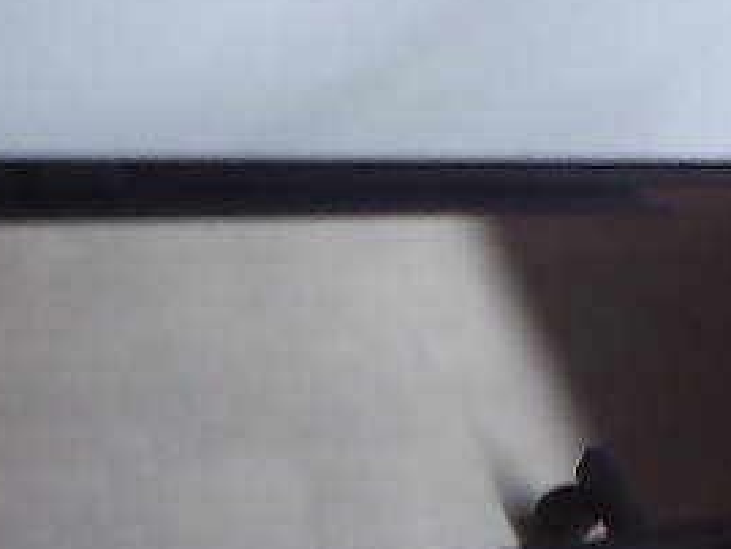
Of the surface at (466, 305) and the surface at (96, 69), which sits deeper in the scene?
The more distant is the surface at (466, 305).
In three-dimensional space, how far apart are the surface at (466, 305) and the surface at (669, 368)?
I get 0.3 meters.
So how far away from us is the surface at (669, 368) in this picture?
It's 1.6 meters away.
Let me know the depth of the surface at (414, 319).
I'd estimate 1.6 meters.
The surface at (572, 341) — depth?
Its depth is about 1.6 meters.
